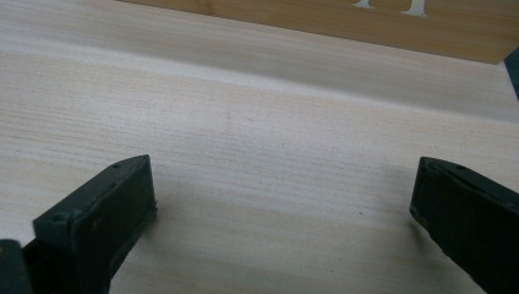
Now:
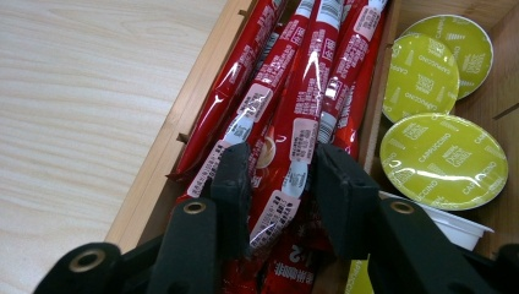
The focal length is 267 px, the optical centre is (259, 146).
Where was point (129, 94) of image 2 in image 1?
out of view
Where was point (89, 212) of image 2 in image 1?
out of view
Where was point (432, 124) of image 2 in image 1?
out of view
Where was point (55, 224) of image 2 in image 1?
out of view
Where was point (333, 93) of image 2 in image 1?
out of view
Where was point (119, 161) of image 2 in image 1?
out of view
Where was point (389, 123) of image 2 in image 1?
out of view
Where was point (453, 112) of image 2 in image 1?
out of view
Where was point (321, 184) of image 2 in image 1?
on the gripper
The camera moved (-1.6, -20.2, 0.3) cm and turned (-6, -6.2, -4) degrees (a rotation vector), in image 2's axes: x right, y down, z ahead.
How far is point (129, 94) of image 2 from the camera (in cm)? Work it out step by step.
Same point in image 1: out of view, so can't triangulate
Depth by eye: about 20.4 cm
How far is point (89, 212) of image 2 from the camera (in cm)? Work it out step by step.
Same point in image 1: out of view, so can't triangulate
Depth by eye: about 17.1 cm
